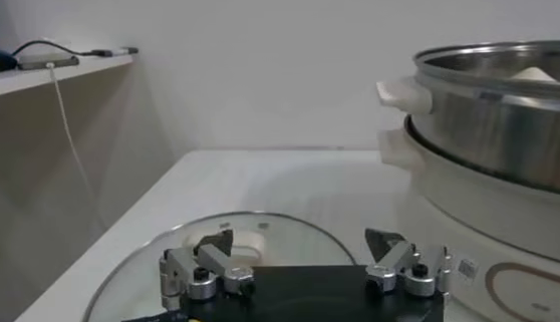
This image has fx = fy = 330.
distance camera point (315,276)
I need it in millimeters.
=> 167 millimetres
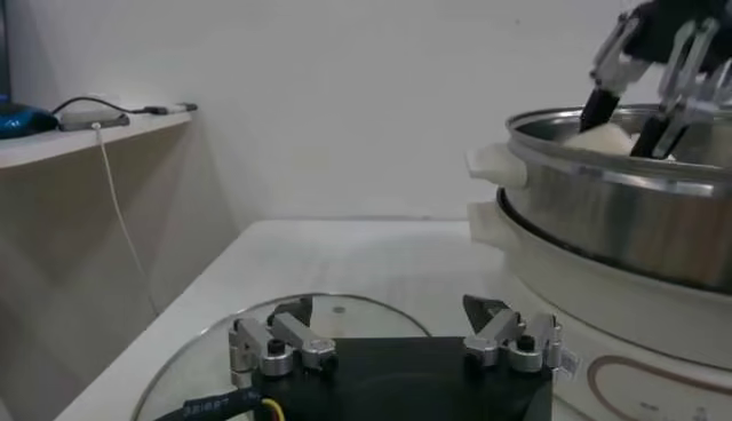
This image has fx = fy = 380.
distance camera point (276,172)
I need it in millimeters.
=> 702 millimetres
